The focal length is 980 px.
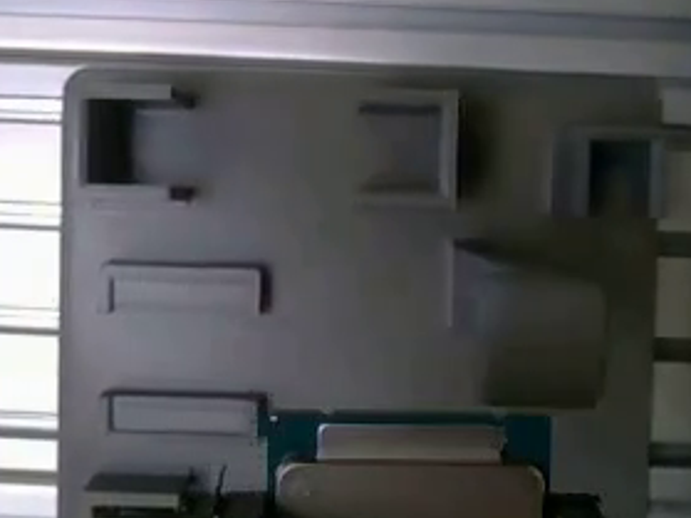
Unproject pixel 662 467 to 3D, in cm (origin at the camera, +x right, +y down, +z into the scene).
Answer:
(11.9, 7.8, 37.1)

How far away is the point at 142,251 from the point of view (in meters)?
0.358

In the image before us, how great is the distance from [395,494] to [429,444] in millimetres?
10

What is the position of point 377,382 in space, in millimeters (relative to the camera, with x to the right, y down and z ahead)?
(12, 45, 362)

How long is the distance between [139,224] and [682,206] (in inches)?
7.88

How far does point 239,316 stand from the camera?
357mm

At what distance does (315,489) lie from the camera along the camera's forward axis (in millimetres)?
156

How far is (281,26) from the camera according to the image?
14.14 inches

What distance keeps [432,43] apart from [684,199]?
11.0 centimetres

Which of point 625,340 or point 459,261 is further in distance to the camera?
point 625,340

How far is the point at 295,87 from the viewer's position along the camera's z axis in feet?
1.166

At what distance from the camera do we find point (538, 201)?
1.176ft

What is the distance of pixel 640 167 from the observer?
0.327 metres

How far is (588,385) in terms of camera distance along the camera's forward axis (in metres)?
0.222

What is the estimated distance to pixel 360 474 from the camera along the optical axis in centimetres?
15.6

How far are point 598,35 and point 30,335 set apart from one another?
0.784 feet

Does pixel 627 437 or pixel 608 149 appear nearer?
pixel 608 149

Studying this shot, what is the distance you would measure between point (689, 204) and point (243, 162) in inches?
6.51

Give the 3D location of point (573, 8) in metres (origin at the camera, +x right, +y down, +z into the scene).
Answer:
(0.084, -0.092, 0.358)

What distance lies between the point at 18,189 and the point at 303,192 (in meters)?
0.107
